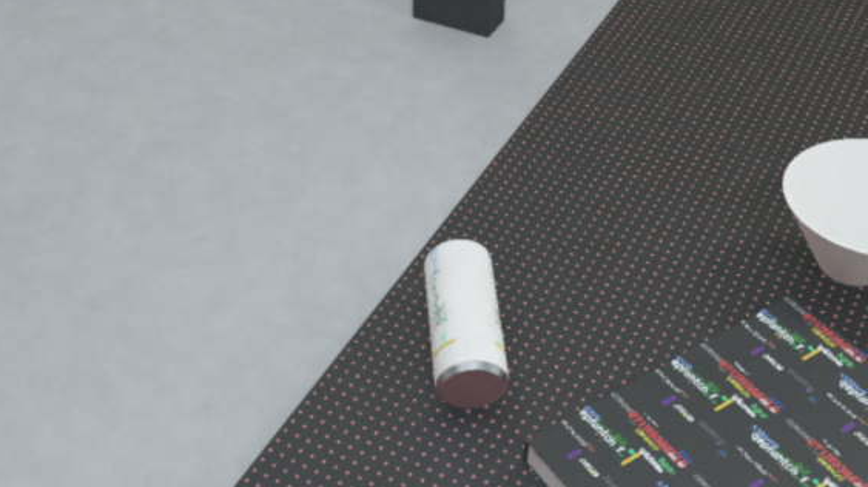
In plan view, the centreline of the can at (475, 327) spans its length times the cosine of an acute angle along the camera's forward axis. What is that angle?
3 deg
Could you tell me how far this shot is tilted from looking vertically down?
47 deg
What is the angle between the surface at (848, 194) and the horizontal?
59 deg
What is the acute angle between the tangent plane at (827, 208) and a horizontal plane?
59 deg
